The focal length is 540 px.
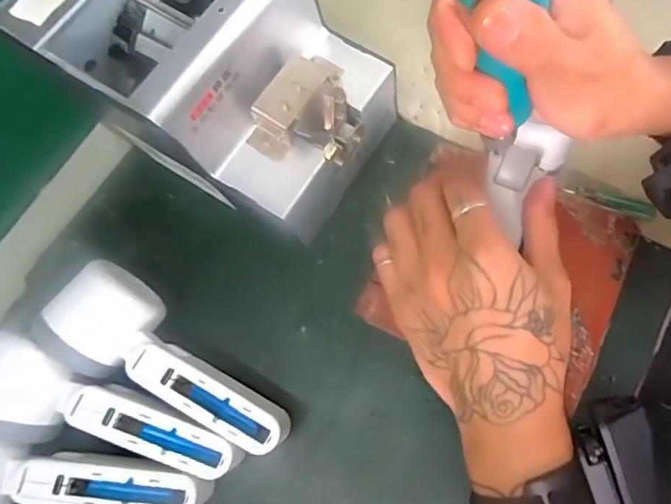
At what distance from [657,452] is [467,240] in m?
0.327

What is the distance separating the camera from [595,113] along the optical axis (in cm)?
22.6

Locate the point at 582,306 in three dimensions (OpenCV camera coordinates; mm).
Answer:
(152, 34, 318)

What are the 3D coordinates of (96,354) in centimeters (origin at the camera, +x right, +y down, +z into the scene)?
(-14.0, 5.9, 35.7)

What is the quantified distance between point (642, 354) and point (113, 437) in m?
0.332

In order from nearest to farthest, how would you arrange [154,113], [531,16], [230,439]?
[531,16], [154,113], [230,439]

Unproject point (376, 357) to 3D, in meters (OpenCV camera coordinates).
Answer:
(0.030, 0.071, 0.375)

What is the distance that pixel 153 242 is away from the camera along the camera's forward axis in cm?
41.2

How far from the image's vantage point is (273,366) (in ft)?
1.254

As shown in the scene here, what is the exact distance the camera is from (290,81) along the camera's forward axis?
0.312m

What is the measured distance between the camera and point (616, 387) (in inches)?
13.33

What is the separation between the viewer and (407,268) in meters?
0.302

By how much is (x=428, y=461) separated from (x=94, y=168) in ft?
1.037

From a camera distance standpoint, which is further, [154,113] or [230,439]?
[230,439]

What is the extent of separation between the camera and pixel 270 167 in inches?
13.08

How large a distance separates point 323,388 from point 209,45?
0.225m

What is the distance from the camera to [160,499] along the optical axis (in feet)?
1.109

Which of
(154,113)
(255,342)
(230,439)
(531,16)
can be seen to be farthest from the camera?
(255,342)

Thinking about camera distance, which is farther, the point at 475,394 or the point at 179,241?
the point at 179,241

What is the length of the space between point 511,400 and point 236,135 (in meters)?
0.219

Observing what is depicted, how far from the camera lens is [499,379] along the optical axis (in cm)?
27.2

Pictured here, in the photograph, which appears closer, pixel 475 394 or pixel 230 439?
pixel 475 394
